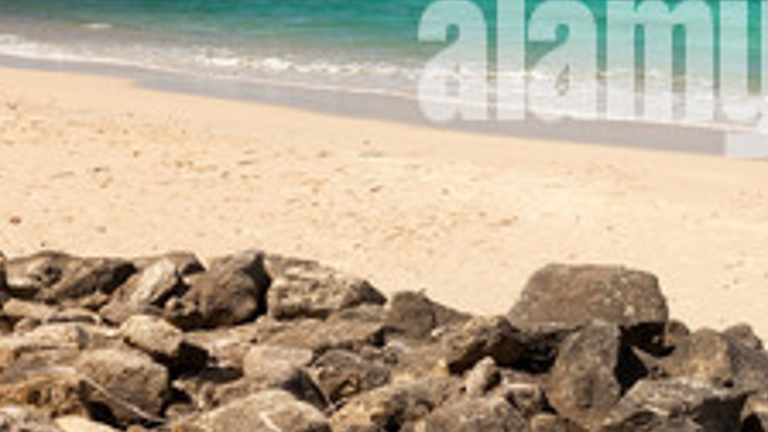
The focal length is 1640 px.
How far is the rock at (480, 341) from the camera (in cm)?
728.5
